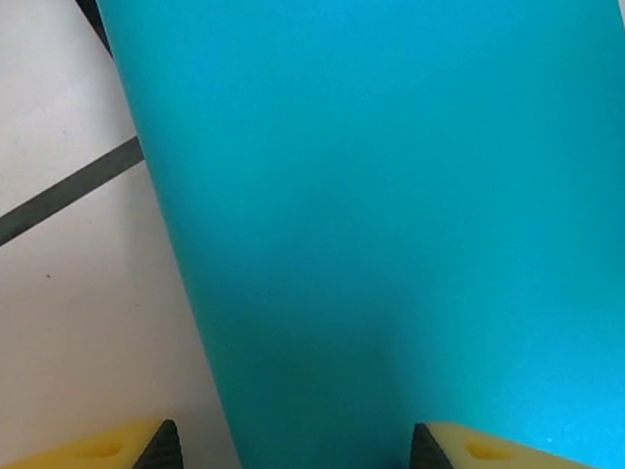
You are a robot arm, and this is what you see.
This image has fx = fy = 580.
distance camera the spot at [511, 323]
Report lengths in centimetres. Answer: 10.6
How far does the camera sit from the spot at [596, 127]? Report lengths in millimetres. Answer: 111
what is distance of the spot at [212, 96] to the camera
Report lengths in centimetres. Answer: 9.2
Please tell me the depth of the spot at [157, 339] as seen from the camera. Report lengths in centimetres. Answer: 9.4
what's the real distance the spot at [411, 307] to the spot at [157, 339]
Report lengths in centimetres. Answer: 4.4
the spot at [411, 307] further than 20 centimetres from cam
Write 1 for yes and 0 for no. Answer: 0
